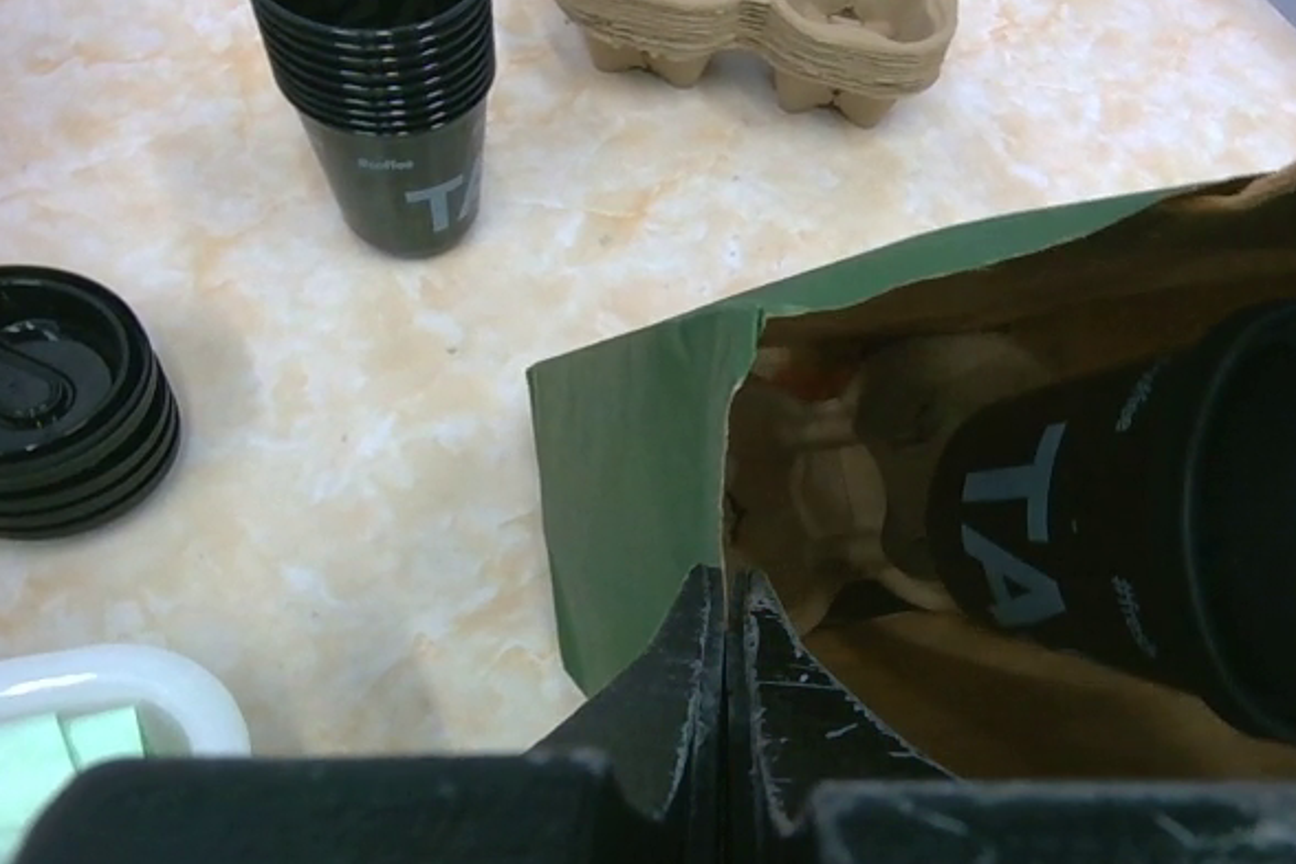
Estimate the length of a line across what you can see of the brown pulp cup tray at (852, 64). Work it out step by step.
Real size ≈ 19.2 cm
Edges: (586, 36), (951, 36)
Size in the image = 951 - 586 = 365 px
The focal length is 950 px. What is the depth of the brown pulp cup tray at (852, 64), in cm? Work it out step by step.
Distance from the camera = focal length * real size / size in the image = 950 * 19.2 / 365 = 50.0 cm
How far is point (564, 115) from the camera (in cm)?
52.4
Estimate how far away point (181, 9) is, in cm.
51.6
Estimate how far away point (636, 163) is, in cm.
51.6
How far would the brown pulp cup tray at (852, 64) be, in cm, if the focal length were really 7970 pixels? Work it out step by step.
Distance from the camera = focal length * real size / size in the image = 7970 * 19.2 / 365 = 419.2 cm
